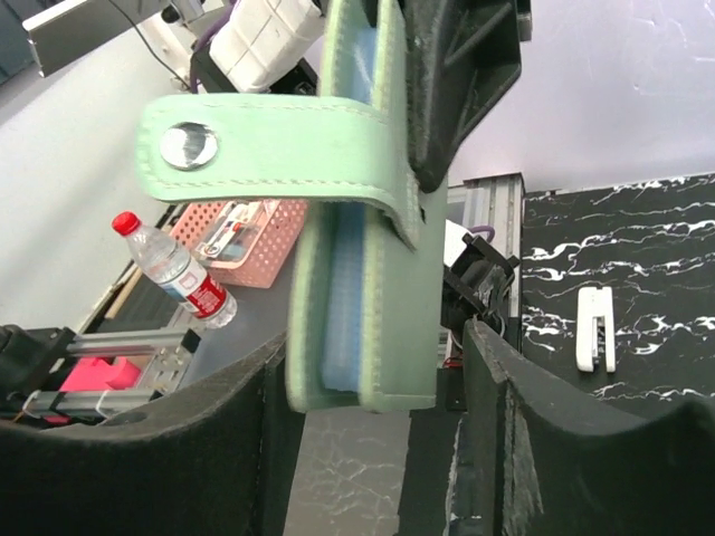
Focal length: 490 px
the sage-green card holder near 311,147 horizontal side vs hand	left
